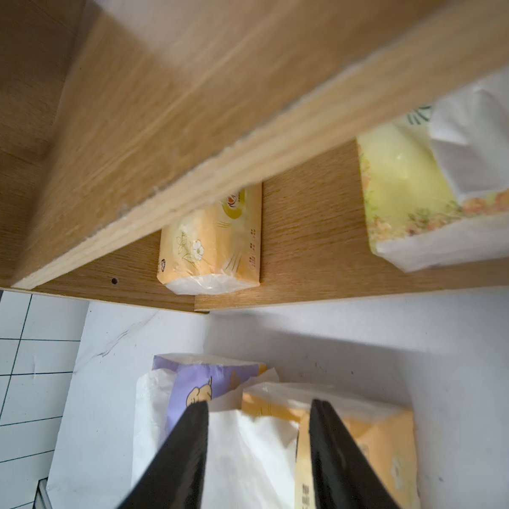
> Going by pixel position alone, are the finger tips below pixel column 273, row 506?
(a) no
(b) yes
a
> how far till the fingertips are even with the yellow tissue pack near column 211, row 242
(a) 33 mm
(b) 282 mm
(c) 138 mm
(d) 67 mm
c
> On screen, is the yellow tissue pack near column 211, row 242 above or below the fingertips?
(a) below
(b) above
b
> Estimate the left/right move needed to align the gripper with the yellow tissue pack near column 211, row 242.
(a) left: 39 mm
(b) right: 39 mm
a
